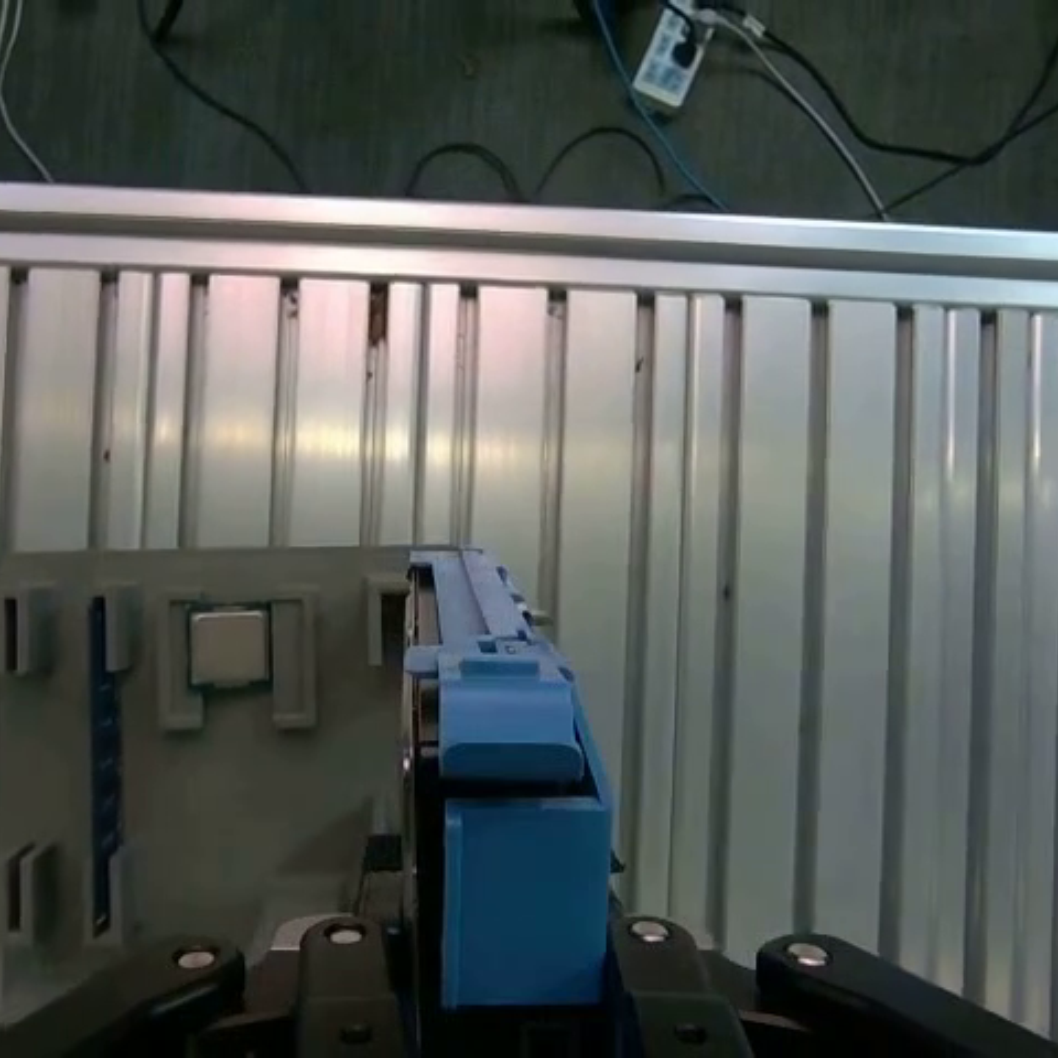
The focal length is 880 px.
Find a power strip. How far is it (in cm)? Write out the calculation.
Location: (662, 78)
Edges: (648, 50), (697, 70)
Span in pixels = √((697 − 648)² + (70 − 50)²) = 53 px
Real span ≈ 7.6 cm
Distance from the camera = focal length × real span / span in pixels = 880 × 7.6 / 53 = 126.2 cm
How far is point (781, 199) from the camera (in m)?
1.256
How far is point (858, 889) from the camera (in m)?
0.389
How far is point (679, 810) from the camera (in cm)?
38.8
